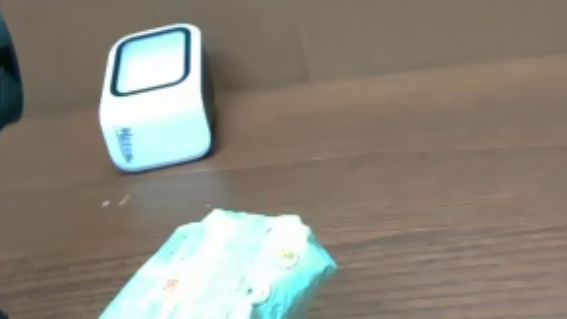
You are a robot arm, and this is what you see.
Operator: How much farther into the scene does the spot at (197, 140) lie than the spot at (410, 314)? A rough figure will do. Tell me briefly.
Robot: Estimated 20 centimeters.
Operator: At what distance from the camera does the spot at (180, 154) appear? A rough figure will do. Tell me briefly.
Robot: Maybe 55 centimeters.
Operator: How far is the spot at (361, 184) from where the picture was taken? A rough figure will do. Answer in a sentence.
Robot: I'd say 47 centimeters.
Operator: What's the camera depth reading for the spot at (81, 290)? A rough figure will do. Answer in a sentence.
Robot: The depth is 44 centimeters.
